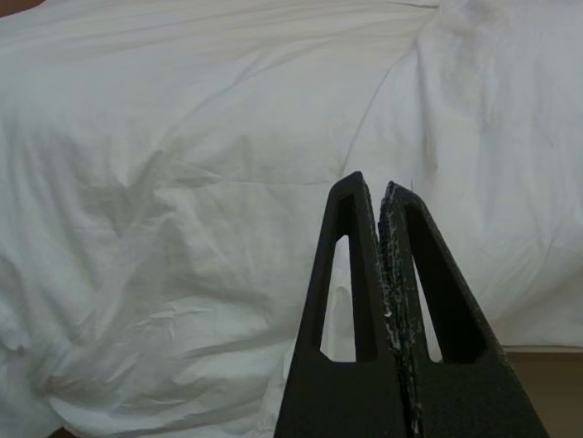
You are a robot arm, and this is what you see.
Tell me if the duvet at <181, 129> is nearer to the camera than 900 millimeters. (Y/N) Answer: Y
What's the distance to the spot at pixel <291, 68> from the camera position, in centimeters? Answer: 57.8 centimeters
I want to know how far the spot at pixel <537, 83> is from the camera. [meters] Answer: 0.491 meters
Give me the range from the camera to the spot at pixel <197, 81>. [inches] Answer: 23.0 inches
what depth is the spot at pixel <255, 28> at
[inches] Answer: 28.2 inches
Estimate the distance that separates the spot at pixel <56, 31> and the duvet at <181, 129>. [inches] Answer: 11.3 inches
